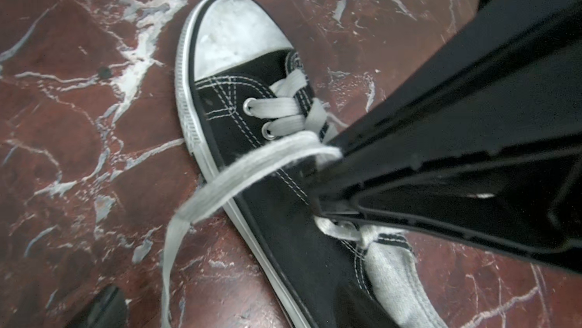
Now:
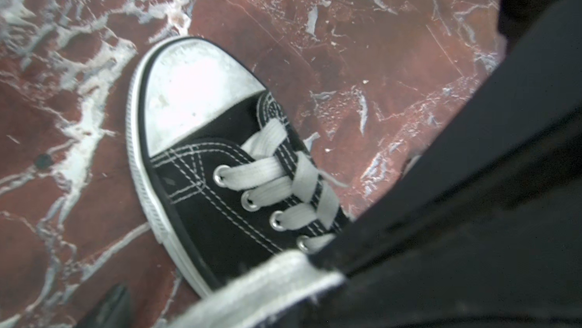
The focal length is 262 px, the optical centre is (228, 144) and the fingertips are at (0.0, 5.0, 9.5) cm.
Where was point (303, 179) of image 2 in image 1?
[315, 117]
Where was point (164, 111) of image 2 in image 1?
[212, 47]
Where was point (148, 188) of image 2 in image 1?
[189, 105]
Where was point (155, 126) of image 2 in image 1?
[203, 57]
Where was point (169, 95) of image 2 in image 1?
[217, 35]
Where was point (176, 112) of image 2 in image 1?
[221, 49]
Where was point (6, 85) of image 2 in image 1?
[80, 7]
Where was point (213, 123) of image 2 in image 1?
[249, 63]
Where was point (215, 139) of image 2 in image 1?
[249, 76]
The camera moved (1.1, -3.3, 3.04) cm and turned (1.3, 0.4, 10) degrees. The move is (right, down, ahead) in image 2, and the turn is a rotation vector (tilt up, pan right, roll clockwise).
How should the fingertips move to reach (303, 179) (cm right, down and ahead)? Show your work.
Match in image 1: (315, 117)
Lens distortion: small
Without the rotation = (315, 117) rotated by (-1.3, -0.4, -10) degrees = (307, 109)
Shift in y = 109 - 179 = -70 px
Pixels from centre = 109 - 144 = -35 px
Depth = (focal length * move down - pixels from centre * move ahead) / shift = (262 * (-3.3) - (-35) * 3.04) / (-70) = (-864.6 - (-106.4)) / (-70) = -758.2 / (-70) = 10.8 cm
Right of the camera = (x - centre x) * depth / focal length = (303 - 228) * 10.8 / 262 = 3.1 cm
Down from the camera = (y - centre y) * depth / focal length = (179 - 144) * 10.8 / 262 = 1.4 cm
From the fingertips = (right, down, depth) - fingertips = (3.1, 1.4, 10.8) - (0.0, 5.0, 9.5) = (3.1, -3.6, 1.3) cm
Between the fingers? no
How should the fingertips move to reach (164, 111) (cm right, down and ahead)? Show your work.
Match in image 1: (212, 47)
Lens distortion: small, but non-square pixels can throw off triangulation
Depth by eye: about 12.5 cm
Right of the camera = (x - centre x) * depth / focal length = (164 - 228) * 12.5 / 262 = -3.1 cm
Down from the camera = (y - centre y) * depth / focal length = (111 - 144) * 12.5 / 262 = -1.6 cm
From the fingertips = (right, down, depth) - fingertips = (-3.1, -1.6, 12.5) - (0.0, 5.0, 9.5) = (-3.1, -6.6, 3.0) cm
Between the fingers? no
